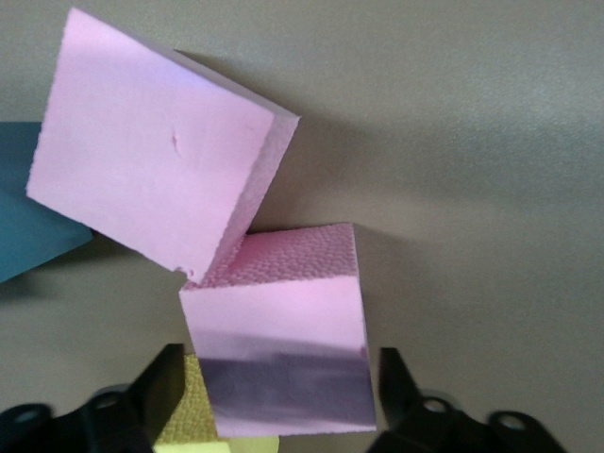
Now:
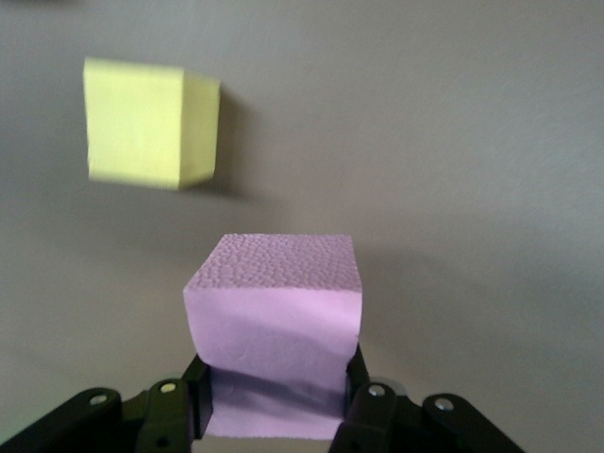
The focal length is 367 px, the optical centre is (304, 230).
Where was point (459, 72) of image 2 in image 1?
[582, 273]
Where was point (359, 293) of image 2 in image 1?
moved
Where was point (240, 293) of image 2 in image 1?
moved
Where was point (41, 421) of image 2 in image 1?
on the gripper
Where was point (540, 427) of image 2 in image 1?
out of view
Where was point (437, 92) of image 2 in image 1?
[556, 303]
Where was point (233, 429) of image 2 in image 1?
moved
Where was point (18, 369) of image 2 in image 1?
out of view
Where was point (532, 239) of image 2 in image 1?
out of view
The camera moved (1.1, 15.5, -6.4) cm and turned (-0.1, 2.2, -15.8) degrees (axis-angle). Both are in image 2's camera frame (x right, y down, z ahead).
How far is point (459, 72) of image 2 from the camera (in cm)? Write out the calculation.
Match in image 1: (582, 273)
Lens distortion: small
Without the rotation = (582, 273) rotated by (0.1, -2.2, 15.8) degrees = (539, 341)
Disparity in y = 341 - 72 = 269 px
Pixels from centre = 341 - 230 = 111 px
Depth = (focal length × move down - pixels from centre × move ahead) / disparity = (367 × 15.5 - 111 × (-6.4)) / 269 = (5688.5 - (-710.4)) / 269 = 6398.9 / 269 = 23.8 cm
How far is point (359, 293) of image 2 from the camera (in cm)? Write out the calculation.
Match in image 1: it moved, so can't triangulate
Depth by eye ≈ 12.2 cm
